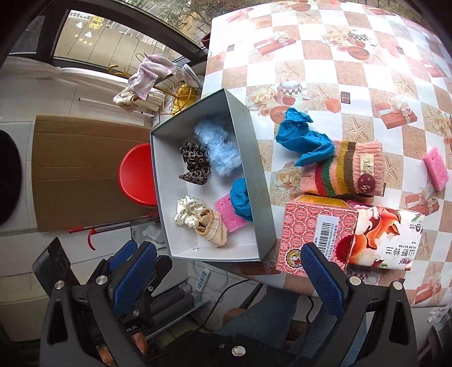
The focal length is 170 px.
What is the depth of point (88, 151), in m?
0.635
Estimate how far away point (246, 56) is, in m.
0.323
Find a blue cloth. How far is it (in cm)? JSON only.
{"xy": [295, 137], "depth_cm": 27.6}
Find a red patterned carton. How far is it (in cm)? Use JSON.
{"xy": [322, 224], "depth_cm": 14.8}
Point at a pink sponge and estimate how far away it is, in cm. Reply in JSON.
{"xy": [223, 205], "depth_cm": 35.2}
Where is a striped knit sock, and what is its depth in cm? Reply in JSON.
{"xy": [332, 177], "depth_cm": 22.9}
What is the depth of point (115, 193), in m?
0.832
